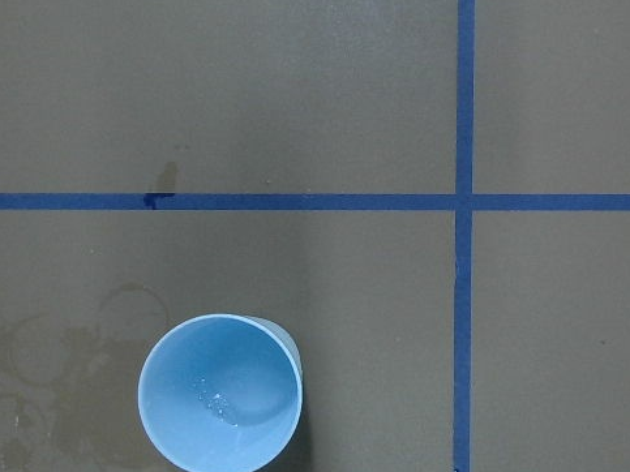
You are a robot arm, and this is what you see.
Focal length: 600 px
How far back from the lens is the spot at column 60, row 404? Use m. Approximately 0.376 m
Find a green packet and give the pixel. Can't see any green packet
Locate the cup with one point. column 223, row 397
